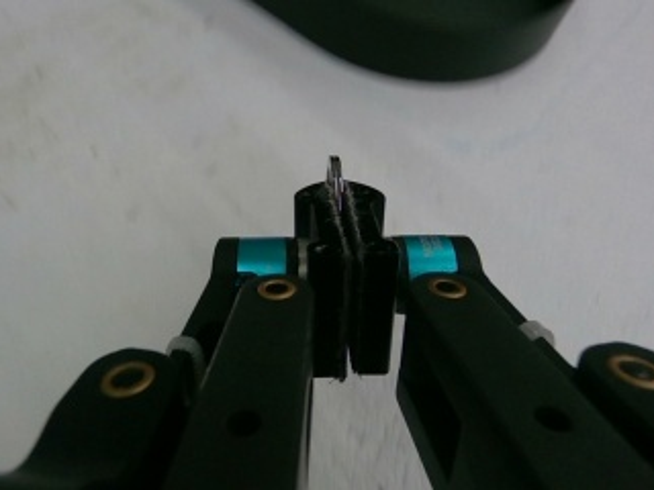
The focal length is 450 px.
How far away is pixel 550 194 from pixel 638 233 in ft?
0.115

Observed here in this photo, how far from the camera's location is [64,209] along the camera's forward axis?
0.150m

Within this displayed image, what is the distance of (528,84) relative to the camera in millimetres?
207

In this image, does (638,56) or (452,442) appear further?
(638,56)

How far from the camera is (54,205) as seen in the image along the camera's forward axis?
150mm

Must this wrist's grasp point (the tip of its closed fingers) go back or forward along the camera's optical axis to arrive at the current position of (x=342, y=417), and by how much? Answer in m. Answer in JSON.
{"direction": "forward", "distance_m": 0.020}

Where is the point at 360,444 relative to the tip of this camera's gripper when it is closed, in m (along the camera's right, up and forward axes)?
(0.008, -0.052, 0.017)

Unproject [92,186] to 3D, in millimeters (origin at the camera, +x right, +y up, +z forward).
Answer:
(-85, 21, 156)

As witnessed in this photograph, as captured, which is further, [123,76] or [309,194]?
[123,76]

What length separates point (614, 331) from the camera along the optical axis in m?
0.157

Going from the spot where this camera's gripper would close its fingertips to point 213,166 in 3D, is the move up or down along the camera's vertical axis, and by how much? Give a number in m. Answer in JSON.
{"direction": "up", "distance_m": 0.036}

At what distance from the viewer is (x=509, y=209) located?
17.4 centimetres

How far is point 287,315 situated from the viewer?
0.229 ft

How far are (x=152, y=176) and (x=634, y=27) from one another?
250 millimetres

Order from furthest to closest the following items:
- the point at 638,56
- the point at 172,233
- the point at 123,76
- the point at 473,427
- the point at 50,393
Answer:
the point at 638,56 → the point at 123,76 → the point at 172,233 → the point at 50,393 → the point at 473,427

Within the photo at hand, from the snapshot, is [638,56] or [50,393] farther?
[638,56]

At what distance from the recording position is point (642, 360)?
0.065 meters

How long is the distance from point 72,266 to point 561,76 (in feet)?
0.730

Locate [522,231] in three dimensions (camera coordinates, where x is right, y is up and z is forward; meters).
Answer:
(0.073, 0.005, 0.170)

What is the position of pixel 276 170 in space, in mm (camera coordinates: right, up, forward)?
(-19, 28, 169)

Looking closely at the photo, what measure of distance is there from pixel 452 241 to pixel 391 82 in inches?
4.95

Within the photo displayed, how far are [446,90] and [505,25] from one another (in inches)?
1.31

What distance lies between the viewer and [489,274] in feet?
0.525

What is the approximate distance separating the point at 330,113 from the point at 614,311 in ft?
0.420

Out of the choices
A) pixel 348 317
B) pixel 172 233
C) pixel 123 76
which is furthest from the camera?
pixel 123 76

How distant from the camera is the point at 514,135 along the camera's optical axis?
0.192 m

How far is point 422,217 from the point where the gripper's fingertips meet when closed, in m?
0.067
